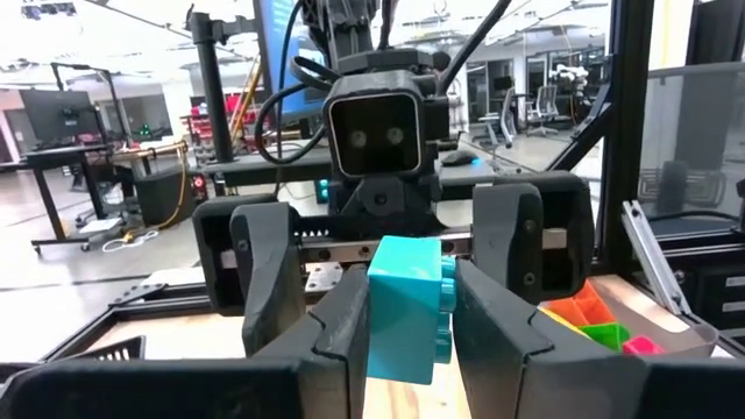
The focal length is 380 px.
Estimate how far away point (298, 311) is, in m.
0.163
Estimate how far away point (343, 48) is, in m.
0.350
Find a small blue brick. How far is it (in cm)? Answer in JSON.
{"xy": [412, 295], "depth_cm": 9.7}
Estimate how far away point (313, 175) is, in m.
0.990
